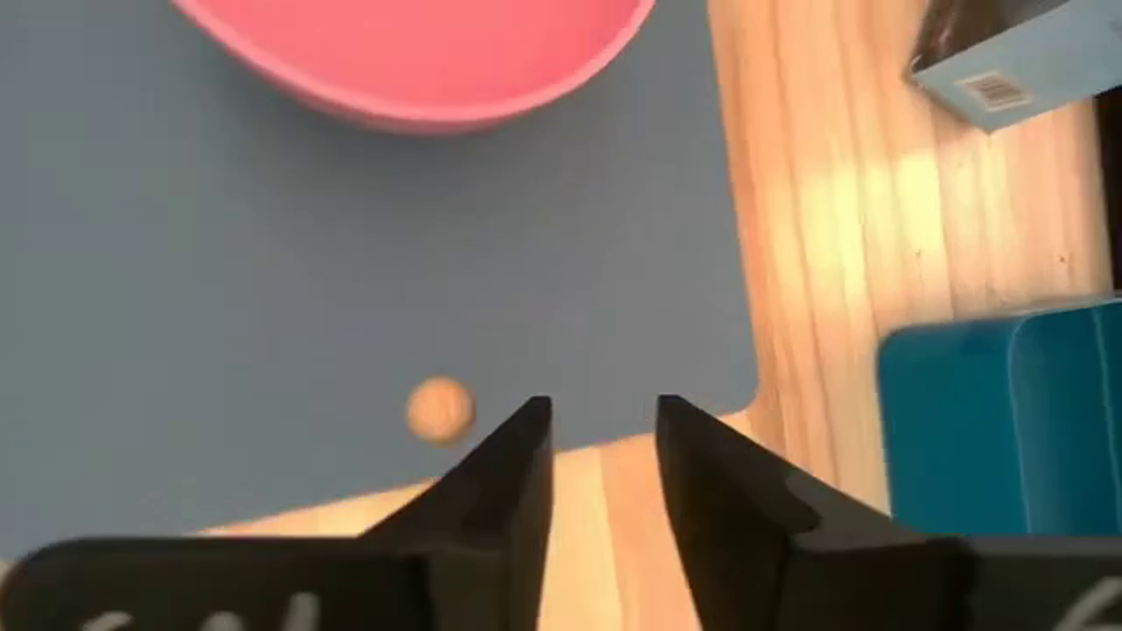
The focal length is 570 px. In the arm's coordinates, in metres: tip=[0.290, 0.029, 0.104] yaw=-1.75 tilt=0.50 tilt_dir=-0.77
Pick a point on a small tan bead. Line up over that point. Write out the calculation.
Small tan bead: at (439, 407)
Where the gripper would land: (495, 381)
Offset right in the image ≈ -0.022 m
Offset up in the image ≈ -0.010 m
Image right, in the arm's axes = (cos(yaw), sin(yaw)) = (cos(-1.75), sin(-1.75)) = (-0.178, -0.984)
Image up, in the arm's axes = (-sin(yaw), cos(yaw)) = (0.984, -0.178)
Move = offset right * image right + offset up * image up = -0.022 * (-0.178, -0.984) + (-0.010) * (0.984, -0.178) = (-0.006, 0.023) m
Goal = tip + move = (0.290, 0.029) + (-0.006, 0.023) = (0.284, 0.052) m
Distance to move = sqrt((-0.006)^2 + 0.023^2) = 0.024 m
Already lined up (within 0.02 m)? 0.024 >= 0.02, so no
